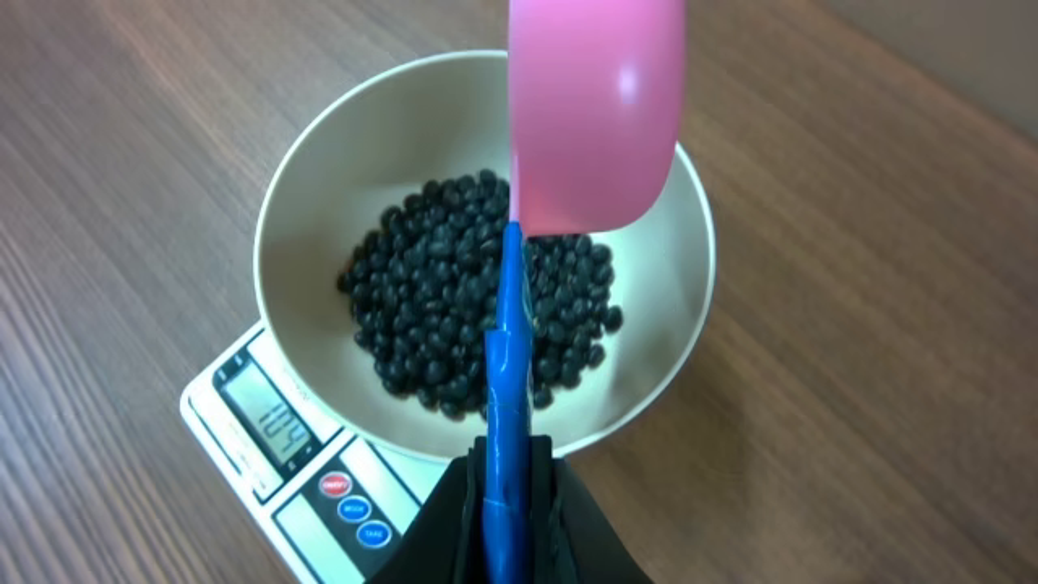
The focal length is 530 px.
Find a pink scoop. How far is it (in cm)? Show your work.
Location: (596, 49)
Edges: (511, 117), (678, 117)
Size in pixels = 678 − 511 = 167 px
Actual size ≈ 3.6 cm
Distance = focal length × actual size / size in pixels = 530 × 3.6 / 167 = 11.4 cm
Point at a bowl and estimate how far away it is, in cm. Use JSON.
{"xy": [412, 130], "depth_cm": 24.2}
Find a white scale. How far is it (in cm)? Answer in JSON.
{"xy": [330, 489], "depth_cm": 24.0}
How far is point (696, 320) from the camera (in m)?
0.182
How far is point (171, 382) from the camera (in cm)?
27.7
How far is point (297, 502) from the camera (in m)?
0.240
